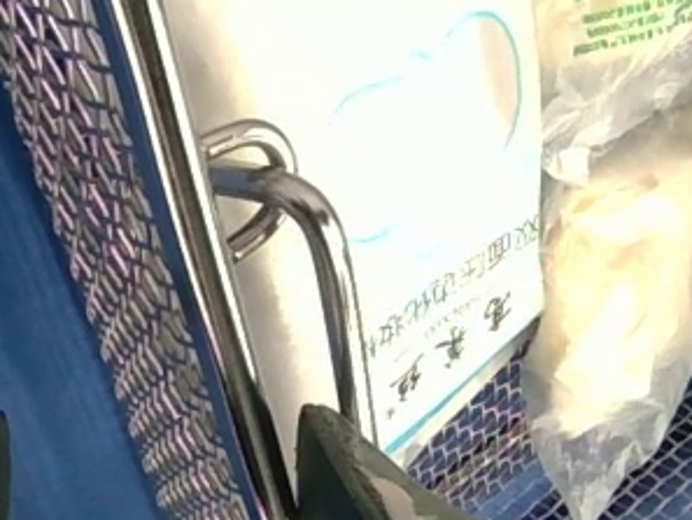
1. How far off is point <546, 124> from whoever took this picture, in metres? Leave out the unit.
0.213
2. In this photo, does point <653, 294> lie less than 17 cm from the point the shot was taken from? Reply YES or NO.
NO
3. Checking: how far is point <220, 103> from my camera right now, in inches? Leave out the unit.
5.6
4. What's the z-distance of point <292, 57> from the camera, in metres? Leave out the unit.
0.150
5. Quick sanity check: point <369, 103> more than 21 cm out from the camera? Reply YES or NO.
NO
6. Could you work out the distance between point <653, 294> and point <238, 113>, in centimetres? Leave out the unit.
14.9
